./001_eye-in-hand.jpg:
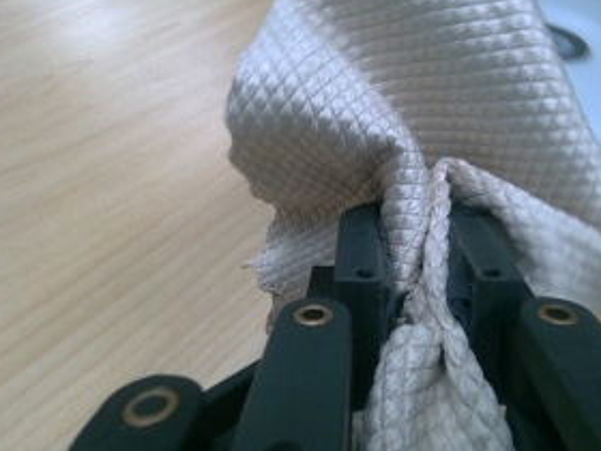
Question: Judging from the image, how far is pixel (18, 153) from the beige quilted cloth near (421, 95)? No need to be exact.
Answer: approx. 0.25 m

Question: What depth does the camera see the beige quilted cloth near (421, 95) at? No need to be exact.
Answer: approx. 0.09 m

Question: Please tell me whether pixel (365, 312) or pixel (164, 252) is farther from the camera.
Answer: pixel (164, 252)

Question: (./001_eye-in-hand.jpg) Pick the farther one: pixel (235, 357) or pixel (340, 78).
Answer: pixel (235, 357)

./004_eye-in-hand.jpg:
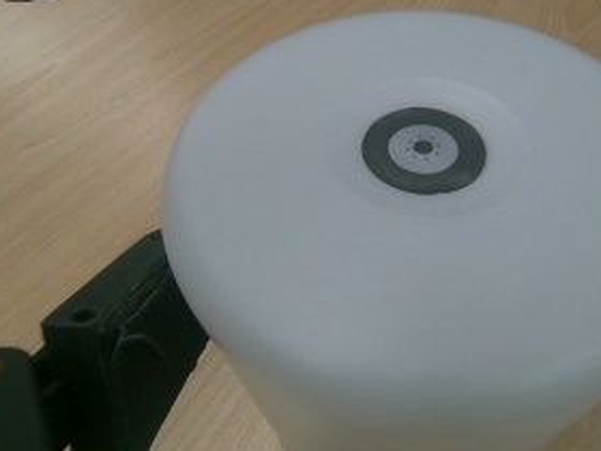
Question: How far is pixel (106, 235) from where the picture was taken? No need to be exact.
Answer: approx. 0.23 m

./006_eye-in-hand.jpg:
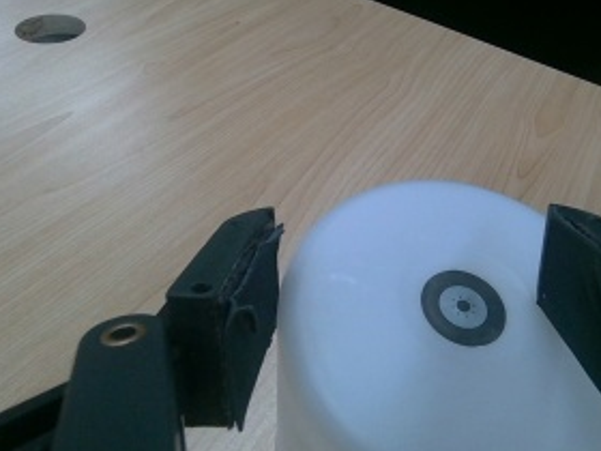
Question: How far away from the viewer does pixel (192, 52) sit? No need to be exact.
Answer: approx. 0.39 m

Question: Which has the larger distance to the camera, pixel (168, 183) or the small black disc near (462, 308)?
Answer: pixel (168, 183)

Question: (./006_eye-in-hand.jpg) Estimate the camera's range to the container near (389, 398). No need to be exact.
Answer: approx. 0.08 m

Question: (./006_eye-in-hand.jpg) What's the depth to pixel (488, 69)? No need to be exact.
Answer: approx. 0.40 m

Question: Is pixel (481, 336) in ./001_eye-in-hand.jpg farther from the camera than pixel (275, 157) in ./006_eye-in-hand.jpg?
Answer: nope

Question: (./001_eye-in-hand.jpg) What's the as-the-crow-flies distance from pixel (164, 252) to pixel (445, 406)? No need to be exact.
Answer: approx. 0.18 m

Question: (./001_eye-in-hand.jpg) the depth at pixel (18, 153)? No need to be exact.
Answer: approx. 0.27 m

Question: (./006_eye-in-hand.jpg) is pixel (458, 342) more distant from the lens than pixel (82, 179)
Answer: nope

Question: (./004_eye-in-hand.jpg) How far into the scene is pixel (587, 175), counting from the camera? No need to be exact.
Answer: approx. 0.06 m

